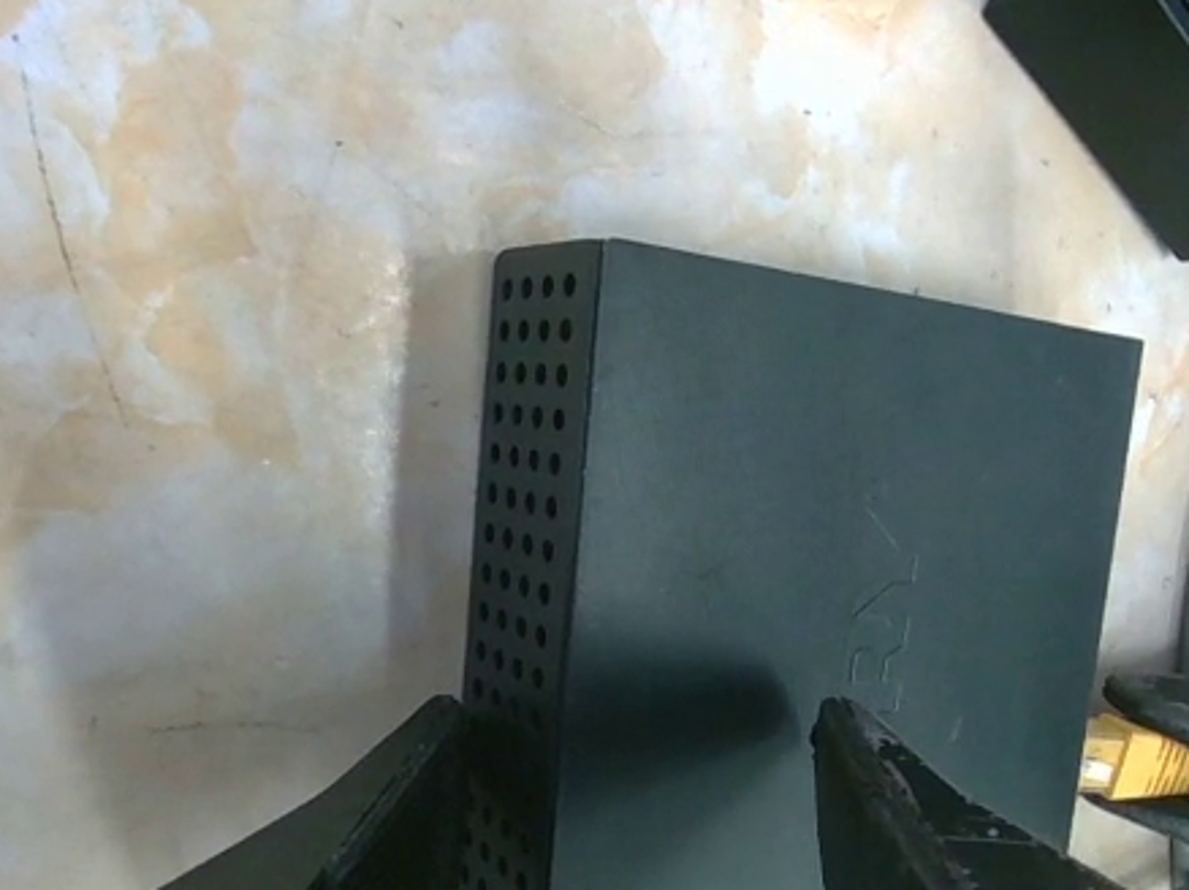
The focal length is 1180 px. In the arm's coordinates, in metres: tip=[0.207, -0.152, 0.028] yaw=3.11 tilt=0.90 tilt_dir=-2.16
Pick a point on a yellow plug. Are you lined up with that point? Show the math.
Yellow plug: at (1141, 766)
Going straight down, the gripper lands at: (646, 730)
Error right in the image ≈ 0.105 m
Error up in the image ≈ -0.022 m
Image right, in the arm's axes = (cos(yaw), sin(yaw)) = (cos(3.11), sin(3.11)) = (-1.000, 0.032)
Image up, in the arm's axes = (-sin(yaw), cos(yaw)) = (-0.032, -1.000)
Move = error right × image right + error up × image up = 0.105 × (-1.000, 0.032) + (-0.022) × (-0.032, -1.000) = (-0.104, 0.025) m
Goal = tip + move = (0.207, -0.152) + (-0.104, 0.025) = (0.103, -0.127) m
Distance to move = √((-0.104)² + 0.025²) = 0.107 m
Lined up (within 0.02 m)? 0.107 ≥ 0.02, so no
